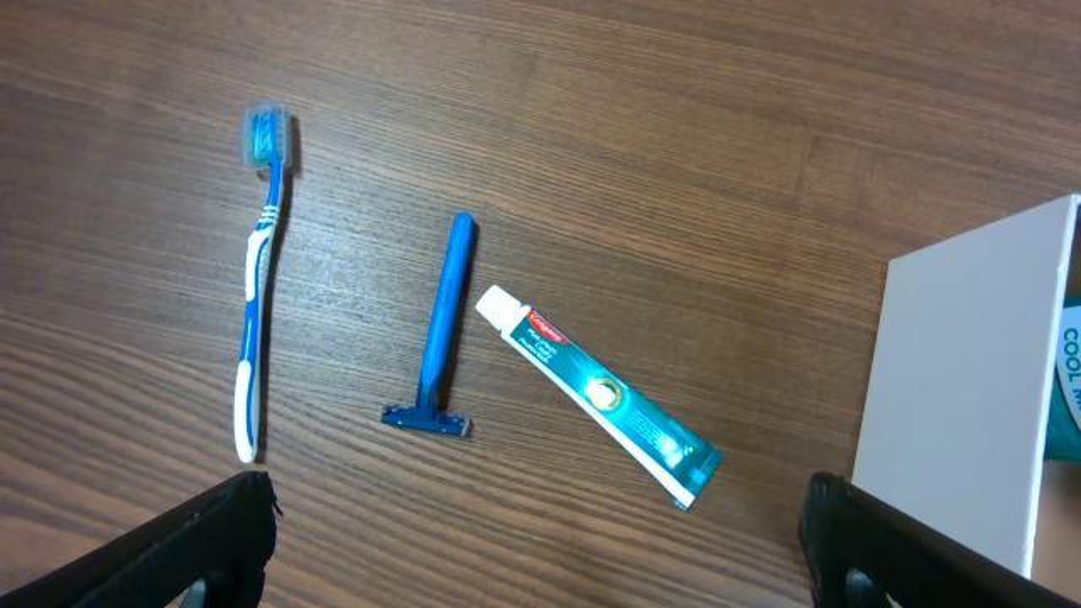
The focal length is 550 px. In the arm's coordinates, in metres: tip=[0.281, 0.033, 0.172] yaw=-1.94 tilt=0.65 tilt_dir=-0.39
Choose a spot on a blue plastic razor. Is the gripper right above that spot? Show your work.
Blue plastic razor: pixel (423, 416)
Going straight down, the gripper lands at: (532, 442)
Gap right in the picture ≈ -0.053 m
Gap up in the picture ≈ 0.013 m
Picture right, in the arm's axes = (cos(yaw), sin(yaw)) = (cos(-1.94), sin(-1.94)) = (-0.361, -0.933)
Picture up, in the arm's axes = (-sin(yaw), cos(yaw)) = (0.933, -0.361)
Move = gap right × picture right + gap up × picture up = -0.053 × (-0.361, -0.933) + 0.013 × (0.933, -0.361) = (0.031, 0.045) m
Target = tip + move = (0.281, 0.033) + (0.031, 0.045) = (0.312, 0.078) m
Distance to move = √(0.031² + 0.045²) = 0.055 m
Lined up (within 0.02 m)? 0.055 ≥ 0.02, so no
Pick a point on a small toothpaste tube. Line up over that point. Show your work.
Small toothpaste tube: pixel (669, 450)
Going straight down, the gripper lands at: (532, 442)
Gap right in the picture ≈ 0.067 m
Gap up in the picture ≈ -0.003 m
Picture right, in the arm's axes = (cos(yaw), sin(yaw)) = (cos(-1.94), sin(-1.94)) = (-0.361, -0.933)
Picture up, in the arm's axes = (-sin(yaw), cos(yaw)) = (0.933, -0.361)
Move = gap right × picture right + gap up × picture up = 0.067 × (-0.361, -0.933) + (-0.003) × (0.933, -0.361) = (-0.027, -0.061) m
Target = tip + move = (0.281, 0.033) + (-0.027, -0.061) = (0.254, -0.028) m
Distance to move = √((-0.027)² + (-0.061)²) = 0.067 m
Lined up already (within 0.02 m)? 0.067 ≥ 0.02, so no
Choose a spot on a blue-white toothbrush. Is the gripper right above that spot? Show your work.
Blue-white toothbrush: pixel (264, 146)
Going straight down, the gripper lands at: (532, 442)
Gap right in the picture ≈ -0.144 m
Gap up in the picture ≈ 0.153 m
Picture right, in the arm's axes = (cos(yaw), sin(yaw)) = (cos(-1.94), sin(-1.94)) = (-0.361, -0.933)
Picture up, in the arm's axes = (-sin(yaw), cos(yaw)) = (0.933, -0.361)
Move = gap right × picture right + gap up × picture up = -0.144 × (-0.361, -0.933) + 0.153 × (0.933, -0.361) = (0.195, 0.079) m
Target = tip + move = (0.281, 0.033) + (0.195, 0.079) = (0.476, 0.112) m
Distance to move = √(0.195² + 0.079²) = 0.210 m
Lined up (within 0.02 m)? 0.210 ≥ 0.02, so no
